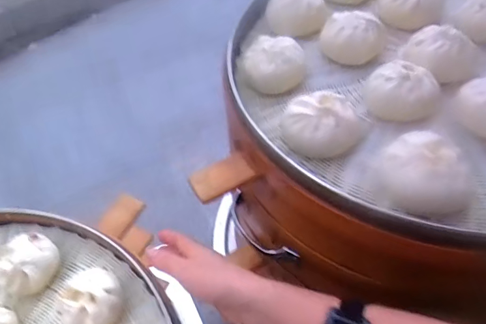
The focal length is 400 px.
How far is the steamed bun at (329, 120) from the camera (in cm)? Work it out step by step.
Opposite edges: (280, 124), (368, 124)
True size ≈ 8.9 cm
Apparent size = 368 − 280 = 88 px
Distance from the camera = focal length × true size / apparent size = 400 × 8.9 / 88 = 40.5 cm
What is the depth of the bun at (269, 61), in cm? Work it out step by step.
Opposite edges: (239, 64), (306, 64)
True size ≈ 7.8 cm
Apparent size = 306 − 239 = 67 px
Distance from the camera = focal length × true size / apparent size = 400 × 7.8 / 67 = 46.6 cm
